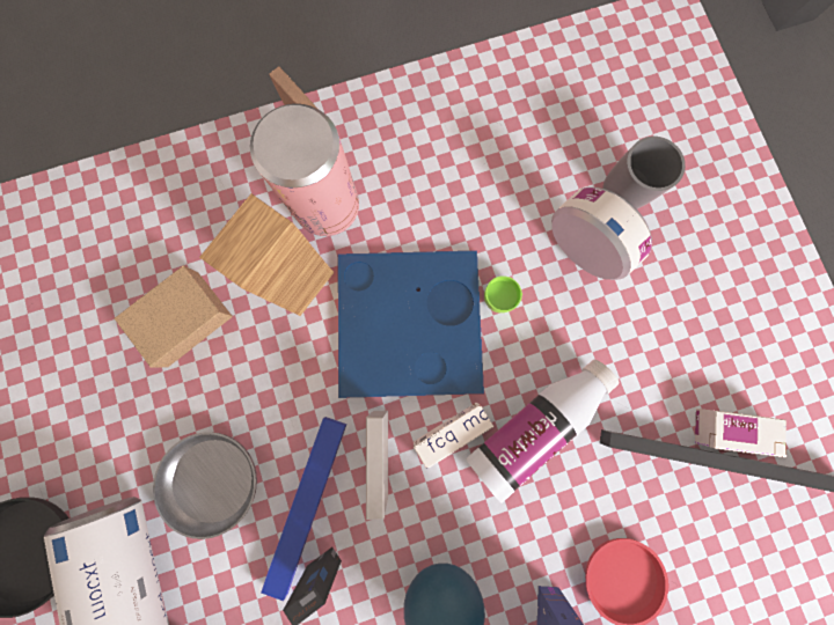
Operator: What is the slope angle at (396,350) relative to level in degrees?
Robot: 0
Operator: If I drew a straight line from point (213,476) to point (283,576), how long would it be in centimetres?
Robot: 10.9
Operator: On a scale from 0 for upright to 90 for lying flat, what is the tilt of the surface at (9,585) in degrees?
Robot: 90
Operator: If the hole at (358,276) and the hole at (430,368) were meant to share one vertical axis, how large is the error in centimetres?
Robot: 11.2
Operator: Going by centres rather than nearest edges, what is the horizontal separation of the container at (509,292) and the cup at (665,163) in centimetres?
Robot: 17.2
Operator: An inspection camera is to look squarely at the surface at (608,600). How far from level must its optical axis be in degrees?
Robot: 90
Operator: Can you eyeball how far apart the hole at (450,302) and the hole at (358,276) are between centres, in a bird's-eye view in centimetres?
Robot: 9.2
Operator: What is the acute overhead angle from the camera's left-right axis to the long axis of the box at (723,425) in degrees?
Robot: 7
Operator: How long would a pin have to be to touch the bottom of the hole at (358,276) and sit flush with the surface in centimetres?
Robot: 0.3
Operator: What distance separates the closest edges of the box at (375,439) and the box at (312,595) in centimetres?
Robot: 5.6
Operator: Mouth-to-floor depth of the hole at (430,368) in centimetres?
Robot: 0.3
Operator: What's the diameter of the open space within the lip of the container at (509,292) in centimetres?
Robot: 3.2
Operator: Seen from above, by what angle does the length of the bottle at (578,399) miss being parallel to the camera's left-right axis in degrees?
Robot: 40
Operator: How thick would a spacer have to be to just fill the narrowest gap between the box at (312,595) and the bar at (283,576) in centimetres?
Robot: 0.8
